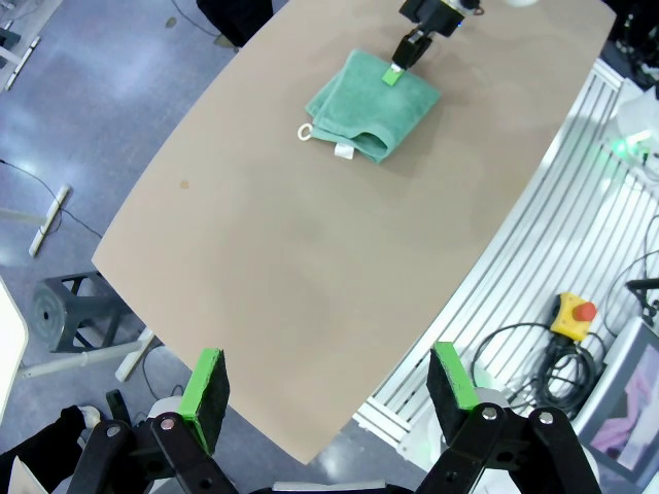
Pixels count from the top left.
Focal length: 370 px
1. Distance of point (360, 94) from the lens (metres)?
About 0.618 m.
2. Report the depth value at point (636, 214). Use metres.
About 0.653 m.
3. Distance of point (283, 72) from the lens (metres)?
About 0.650 m.
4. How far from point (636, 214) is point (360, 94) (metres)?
About 0.686 m.
